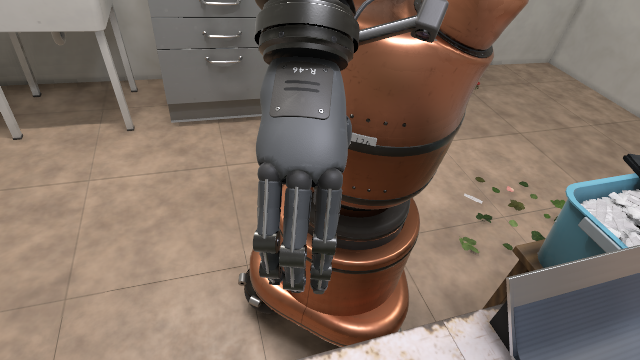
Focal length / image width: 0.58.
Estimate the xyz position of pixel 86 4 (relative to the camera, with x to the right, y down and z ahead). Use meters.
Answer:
(-0.946, -0.711, 1.518)

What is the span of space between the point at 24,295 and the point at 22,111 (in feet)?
3.984

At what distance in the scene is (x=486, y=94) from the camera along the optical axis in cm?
271.6

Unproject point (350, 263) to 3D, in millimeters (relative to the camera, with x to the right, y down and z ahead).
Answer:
(71, 194, 871)

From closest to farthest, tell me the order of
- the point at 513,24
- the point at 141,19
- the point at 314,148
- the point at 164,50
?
the point at 314,148, the point at 164,50, the point at 141,19, the point at 513,24

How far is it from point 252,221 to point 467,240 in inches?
36.62

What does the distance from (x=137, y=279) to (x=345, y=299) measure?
2.620ft

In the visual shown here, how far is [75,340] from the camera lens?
115.0 centimetres

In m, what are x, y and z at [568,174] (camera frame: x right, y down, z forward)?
(1.377, -0.030, 2.077)

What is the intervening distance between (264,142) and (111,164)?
5.946ft

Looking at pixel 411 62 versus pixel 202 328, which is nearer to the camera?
pixel 411 62

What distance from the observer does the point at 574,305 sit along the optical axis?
452 mm

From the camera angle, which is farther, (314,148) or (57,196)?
(57,196)

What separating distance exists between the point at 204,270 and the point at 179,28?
3.548ft

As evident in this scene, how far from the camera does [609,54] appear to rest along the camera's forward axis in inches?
111.38

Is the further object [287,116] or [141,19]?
[141,19]

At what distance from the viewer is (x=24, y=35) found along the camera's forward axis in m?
2.022

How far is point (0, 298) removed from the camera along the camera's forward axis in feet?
4.015

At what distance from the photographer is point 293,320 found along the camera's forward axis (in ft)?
3.508

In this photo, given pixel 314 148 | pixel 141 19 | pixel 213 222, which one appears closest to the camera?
pixel 314 148

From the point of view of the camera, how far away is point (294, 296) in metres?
1.041

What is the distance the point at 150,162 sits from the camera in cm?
179.2

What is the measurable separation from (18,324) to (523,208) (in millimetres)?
2060
